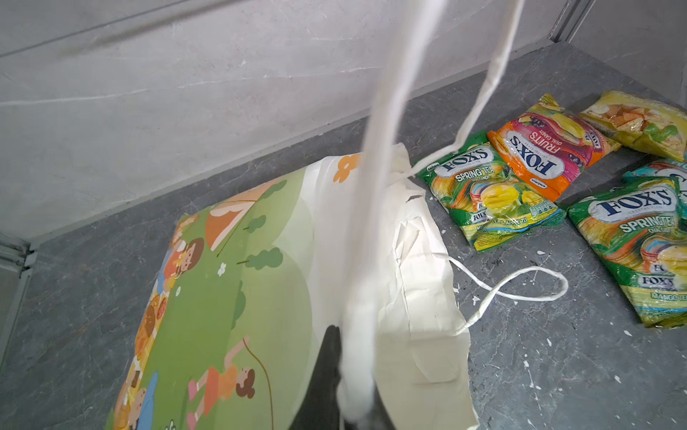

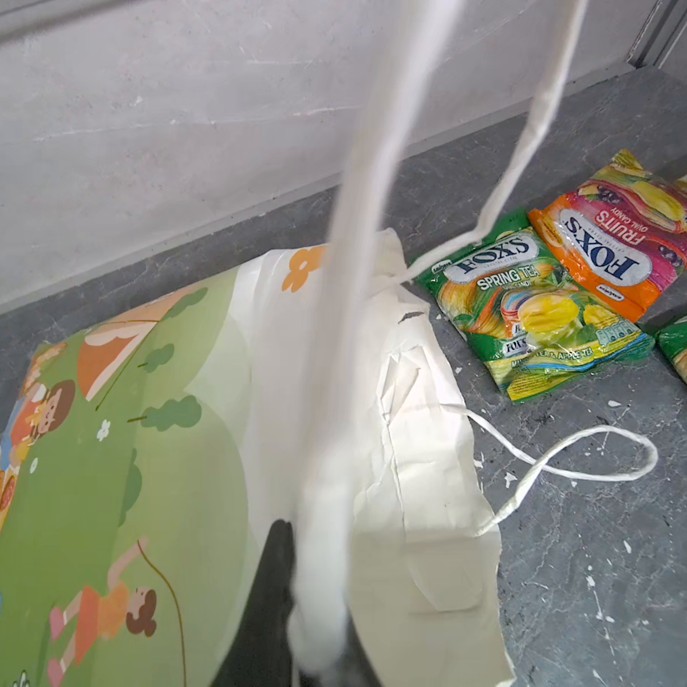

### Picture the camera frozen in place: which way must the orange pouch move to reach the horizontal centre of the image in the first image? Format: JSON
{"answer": "left"}

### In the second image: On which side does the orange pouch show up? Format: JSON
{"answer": "right"}

